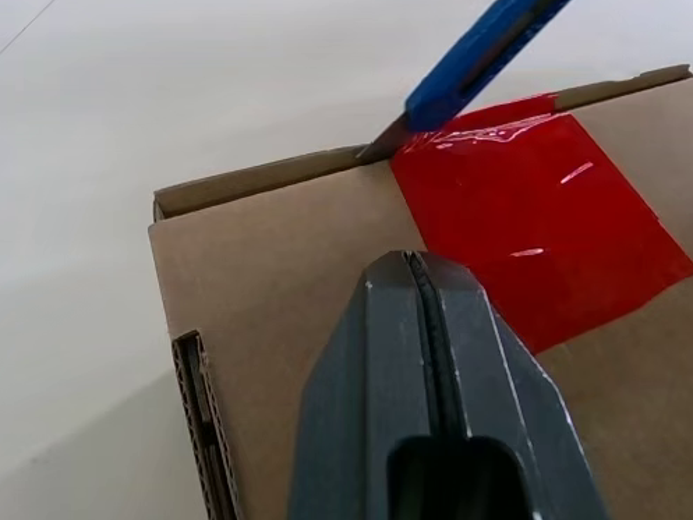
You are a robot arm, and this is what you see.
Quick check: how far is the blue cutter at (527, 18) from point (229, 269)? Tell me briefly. Around 0.078 m.
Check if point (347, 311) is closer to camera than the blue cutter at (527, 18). yes
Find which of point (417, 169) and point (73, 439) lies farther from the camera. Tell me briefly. Farther: point (73, 439)
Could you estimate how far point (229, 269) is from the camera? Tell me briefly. I'd say 0.106 m.
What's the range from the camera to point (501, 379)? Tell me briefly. Looks like 0.062 m.
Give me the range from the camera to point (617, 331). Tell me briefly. It's roughly 0.103 m from the lens.
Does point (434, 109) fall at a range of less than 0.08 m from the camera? no
